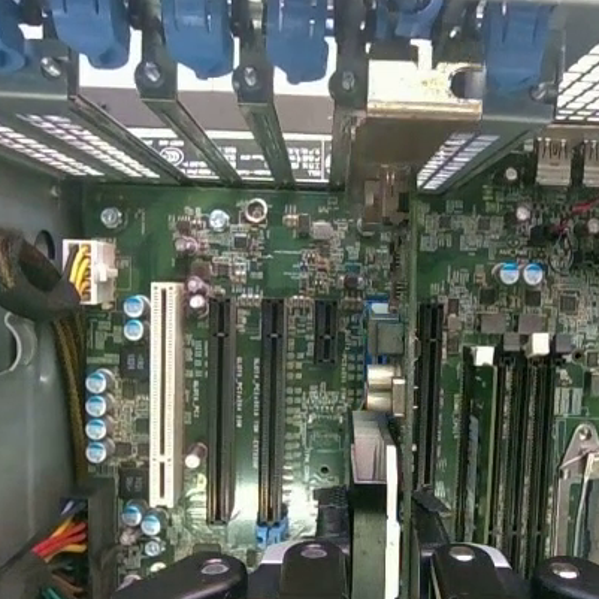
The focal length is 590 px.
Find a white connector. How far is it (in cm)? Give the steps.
Location: (166, 345)
Opposite edges: (166, 283), (166, 507)
Size in pixels = 507 - 283 = 224 px
Real size ~ 8.5 cm
Depth = focal length * real size / size in pixels = 590 * 8.5 / 224 = 22.4 cm
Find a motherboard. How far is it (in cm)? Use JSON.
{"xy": [562, 347], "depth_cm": 22.3}
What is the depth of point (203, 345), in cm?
23.2
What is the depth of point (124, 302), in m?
0.23
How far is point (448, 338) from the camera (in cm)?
23.7
